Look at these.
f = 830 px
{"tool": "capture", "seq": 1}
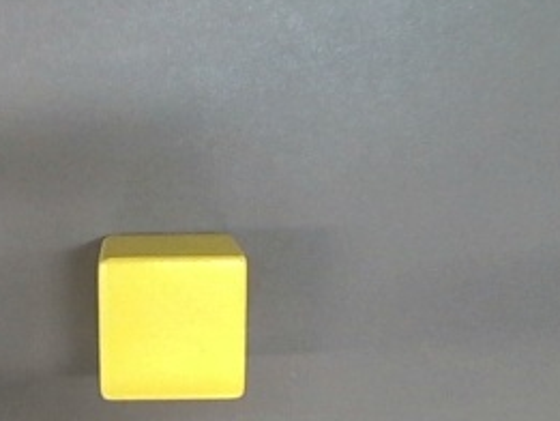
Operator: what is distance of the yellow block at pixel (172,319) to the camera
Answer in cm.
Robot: 27.5
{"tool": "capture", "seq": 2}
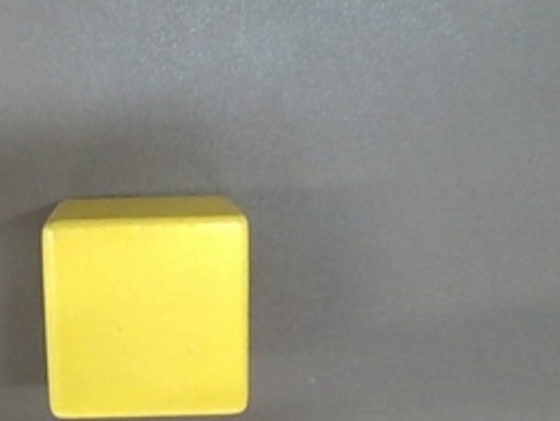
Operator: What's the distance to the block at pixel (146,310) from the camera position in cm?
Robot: 19.7
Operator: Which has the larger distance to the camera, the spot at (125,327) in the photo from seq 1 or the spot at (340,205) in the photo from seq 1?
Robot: spot at (340,205) in the photo from seq 1
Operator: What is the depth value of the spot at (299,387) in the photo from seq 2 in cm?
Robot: 25.6
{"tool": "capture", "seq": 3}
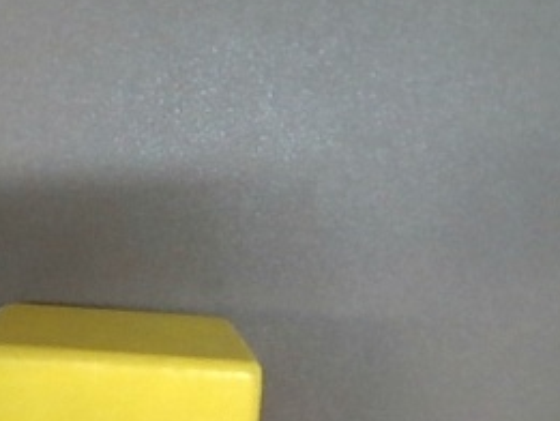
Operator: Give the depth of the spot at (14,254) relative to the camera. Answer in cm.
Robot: 16.8
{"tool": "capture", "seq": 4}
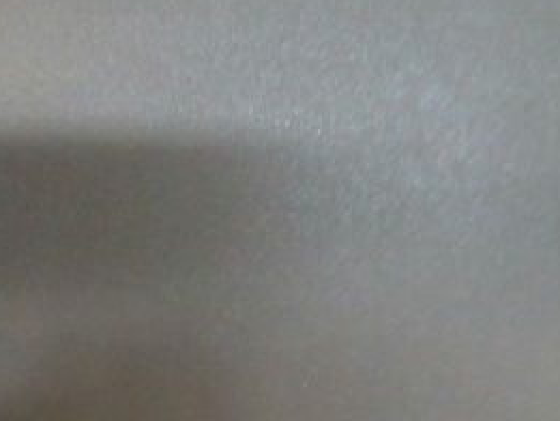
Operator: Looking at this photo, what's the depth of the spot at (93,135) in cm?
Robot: 15.4
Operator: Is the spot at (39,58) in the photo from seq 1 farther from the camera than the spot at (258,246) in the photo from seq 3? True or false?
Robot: True
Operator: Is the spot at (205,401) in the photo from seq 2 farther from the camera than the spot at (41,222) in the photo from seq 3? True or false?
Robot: True
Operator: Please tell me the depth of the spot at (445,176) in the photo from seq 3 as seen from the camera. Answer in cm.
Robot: 18.4
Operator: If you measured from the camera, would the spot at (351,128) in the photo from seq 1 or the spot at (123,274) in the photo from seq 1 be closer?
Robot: spot at (123,274) in the photo from seq 1
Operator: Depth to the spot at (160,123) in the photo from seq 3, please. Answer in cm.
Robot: 17.3
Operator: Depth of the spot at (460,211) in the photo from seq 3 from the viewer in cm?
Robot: 18.5
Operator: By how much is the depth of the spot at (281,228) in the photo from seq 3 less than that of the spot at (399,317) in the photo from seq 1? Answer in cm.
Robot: 16.0
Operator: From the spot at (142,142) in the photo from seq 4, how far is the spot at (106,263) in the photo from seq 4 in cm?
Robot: 2.4
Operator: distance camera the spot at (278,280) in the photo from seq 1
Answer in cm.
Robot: 32.8
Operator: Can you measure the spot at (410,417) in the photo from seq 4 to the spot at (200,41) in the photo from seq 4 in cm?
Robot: 8.2
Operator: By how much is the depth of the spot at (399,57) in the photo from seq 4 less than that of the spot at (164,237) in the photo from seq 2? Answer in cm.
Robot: 3.5
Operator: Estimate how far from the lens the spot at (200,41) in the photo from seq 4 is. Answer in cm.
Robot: 15.6
